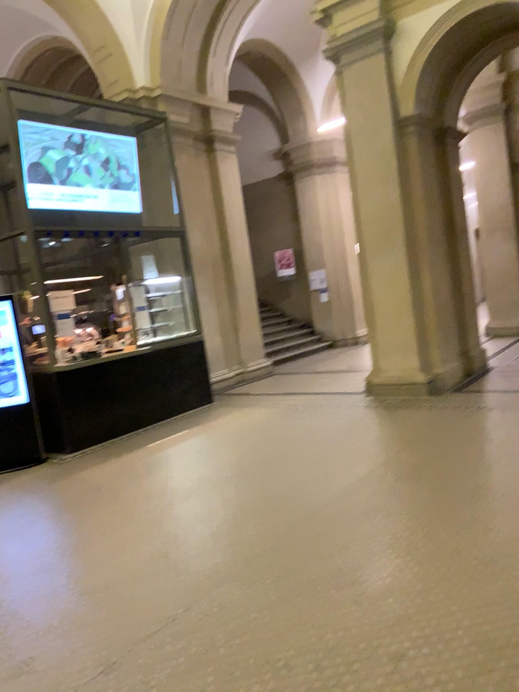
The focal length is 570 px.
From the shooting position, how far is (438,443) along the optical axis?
472 cm

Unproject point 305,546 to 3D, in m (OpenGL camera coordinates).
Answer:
(0.27, -1.17, -3.24)

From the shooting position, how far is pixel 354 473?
4355 millimetres

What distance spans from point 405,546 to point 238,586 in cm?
92

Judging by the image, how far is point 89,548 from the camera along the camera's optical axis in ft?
11.8

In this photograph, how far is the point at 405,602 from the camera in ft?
8.32

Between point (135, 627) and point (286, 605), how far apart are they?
2.31 feet

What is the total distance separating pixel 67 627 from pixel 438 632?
1.69 m

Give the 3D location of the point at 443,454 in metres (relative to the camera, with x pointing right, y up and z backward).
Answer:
(1.44, -0.90, -4.45)

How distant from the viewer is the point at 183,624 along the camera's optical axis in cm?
261

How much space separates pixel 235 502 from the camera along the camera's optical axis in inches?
159

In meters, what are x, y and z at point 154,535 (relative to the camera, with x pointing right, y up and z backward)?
(-0.67, -1.26, -3.67)

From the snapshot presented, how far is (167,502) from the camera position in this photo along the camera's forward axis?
13.8 feet

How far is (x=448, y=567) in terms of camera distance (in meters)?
2.79

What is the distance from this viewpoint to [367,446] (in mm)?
4965
